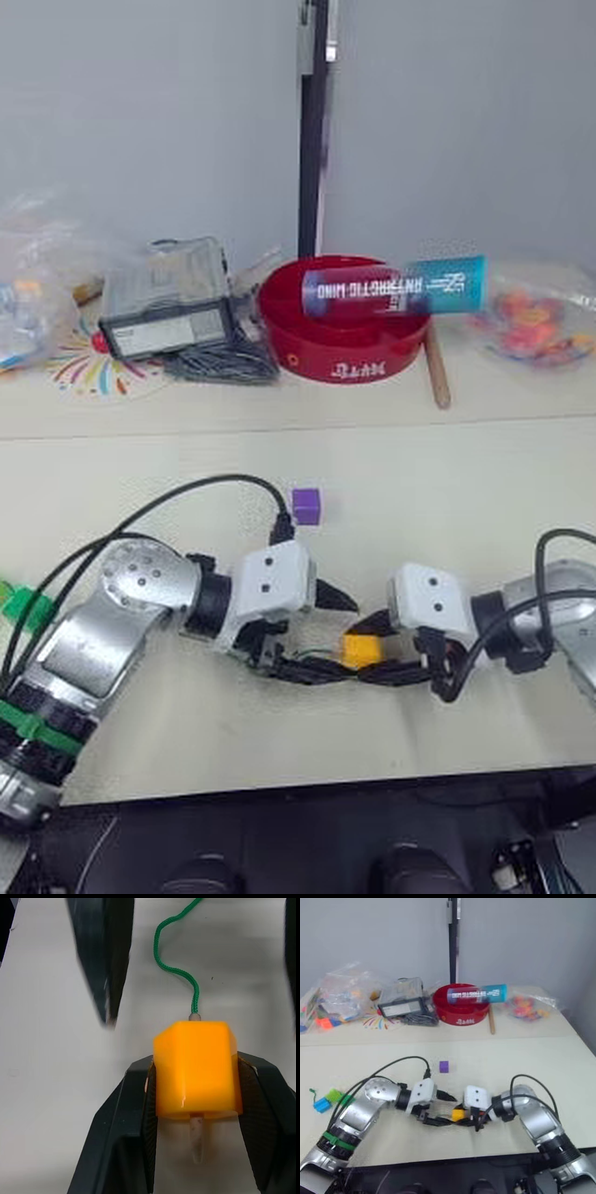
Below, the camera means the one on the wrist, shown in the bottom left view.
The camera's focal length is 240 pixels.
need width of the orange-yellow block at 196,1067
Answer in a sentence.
A grasp on the orange-yellow block at 196,1067 requires a jaw opening of about 28mm.
